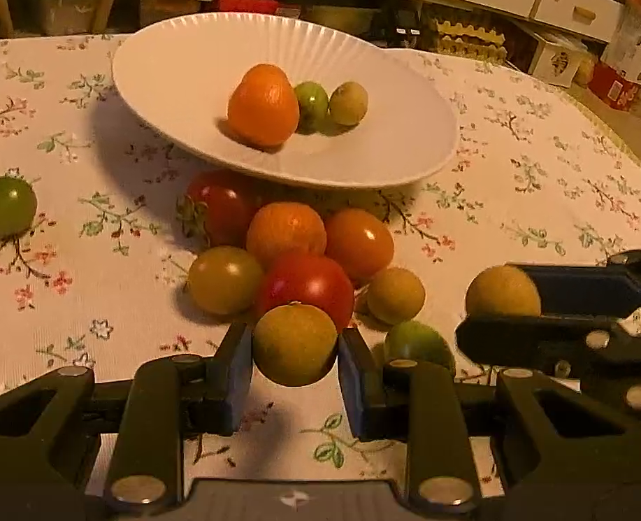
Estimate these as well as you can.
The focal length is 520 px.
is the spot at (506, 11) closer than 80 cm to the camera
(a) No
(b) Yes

(a) No

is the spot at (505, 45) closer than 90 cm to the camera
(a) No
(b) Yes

(a) No

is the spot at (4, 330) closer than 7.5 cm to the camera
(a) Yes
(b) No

(b) No

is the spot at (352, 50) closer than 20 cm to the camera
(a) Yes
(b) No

(b) No

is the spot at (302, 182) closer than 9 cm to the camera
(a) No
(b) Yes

(a) No

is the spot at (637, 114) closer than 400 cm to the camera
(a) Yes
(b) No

(a) Yes

